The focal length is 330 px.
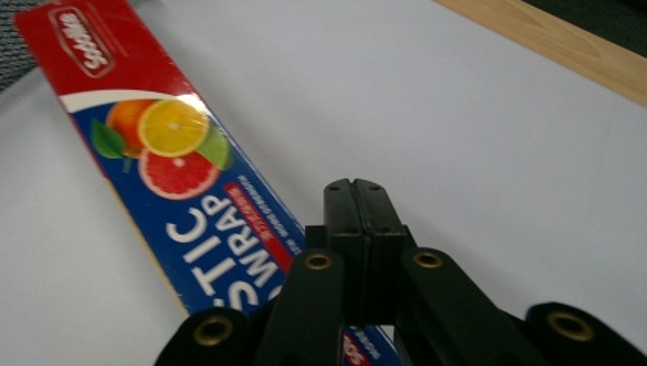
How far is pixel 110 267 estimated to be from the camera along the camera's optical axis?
18.0cm

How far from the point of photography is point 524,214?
0.666ft

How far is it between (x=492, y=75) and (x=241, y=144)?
0.185 m

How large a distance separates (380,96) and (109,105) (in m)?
0.162

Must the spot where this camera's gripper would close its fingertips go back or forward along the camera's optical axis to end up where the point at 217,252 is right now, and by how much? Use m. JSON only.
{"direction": "forward", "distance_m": 0.028}

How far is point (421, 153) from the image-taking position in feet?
0.703

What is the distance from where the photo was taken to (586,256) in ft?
0.644

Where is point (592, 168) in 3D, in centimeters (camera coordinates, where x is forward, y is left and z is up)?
(21.6, -17.7, 0.9)

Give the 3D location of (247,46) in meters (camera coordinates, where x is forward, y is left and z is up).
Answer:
(0.242, 0.055, 0.100)

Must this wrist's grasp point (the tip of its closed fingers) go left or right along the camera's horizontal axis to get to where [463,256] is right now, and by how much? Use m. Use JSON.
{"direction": "right", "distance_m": 0.073}

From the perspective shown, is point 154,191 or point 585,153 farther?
point 585,153

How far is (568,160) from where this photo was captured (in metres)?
0.217

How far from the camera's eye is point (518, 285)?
0.617 feet

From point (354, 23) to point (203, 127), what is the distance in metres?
0.157

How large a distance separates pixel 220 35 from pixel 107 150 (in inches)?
5.26

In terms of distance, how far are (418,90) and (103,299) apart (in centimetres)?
23.0

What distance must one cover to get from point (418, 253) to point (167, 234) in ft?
0.366

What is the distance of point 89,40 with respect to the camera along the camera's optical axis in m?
0.176

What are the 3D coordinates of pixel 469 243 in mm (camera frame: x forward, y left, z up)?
(195, -86, -36)

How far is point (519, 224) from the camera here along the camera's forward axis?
0.201 meters

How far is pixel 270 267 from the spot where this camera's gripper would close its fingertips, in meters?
0.042

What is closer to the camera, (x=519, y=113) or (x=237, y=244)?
(x=237, y=244)

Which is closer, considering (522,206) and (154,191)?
(154,191)

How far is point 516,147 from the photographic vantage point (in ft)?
0.719

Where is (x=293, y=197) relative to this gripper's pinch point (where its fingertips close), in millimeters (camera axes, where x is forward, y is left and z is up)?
(87, 26, -2)
